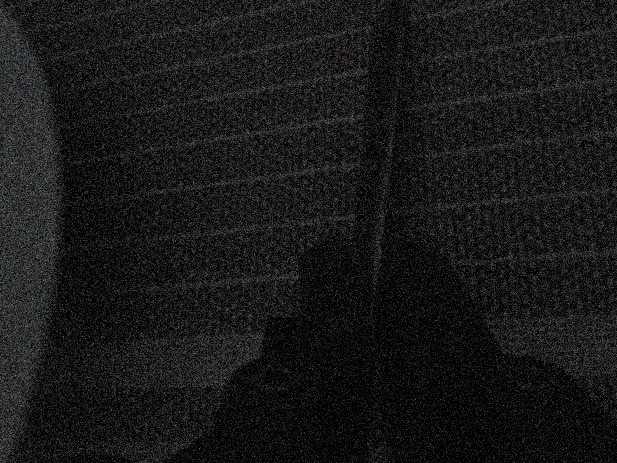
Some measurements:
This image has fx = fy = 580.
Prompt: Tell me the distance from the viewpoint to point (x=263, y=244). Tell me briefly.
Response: Point (x=263, y=244) sits about 13.2 centimeters away.

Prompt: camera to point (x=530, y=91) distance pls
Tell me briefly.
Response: It's roughly 12.6 centimeters from the lens.

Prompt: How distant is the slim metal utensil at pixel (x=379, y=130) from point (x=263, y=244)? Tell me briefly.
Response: Looks like 3.7 centimeters.

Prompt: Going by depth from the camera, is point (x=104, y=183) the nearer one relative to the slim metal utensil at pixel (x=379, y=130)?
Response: no

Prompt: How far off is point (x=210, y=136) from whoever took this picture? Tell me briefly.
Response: Close to 14.8 centimeters.

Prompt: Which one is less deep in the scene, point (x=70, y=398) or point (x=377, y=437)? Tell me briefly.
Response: Point (x=377, y=437), it seems.

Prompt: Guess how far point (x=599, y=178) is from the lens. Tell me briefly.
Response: 11.5 centimeters.

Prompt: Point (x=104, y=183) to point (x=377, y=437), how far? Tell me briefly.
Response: It comes to 10.1 centimeters.

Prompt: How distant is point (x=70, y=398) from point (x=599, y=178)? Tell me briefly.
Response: I'd say 12.6 centimeters.

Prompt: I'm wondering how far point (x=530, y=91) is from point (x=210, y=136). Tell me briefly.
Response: Just about 7.7 centimeters.

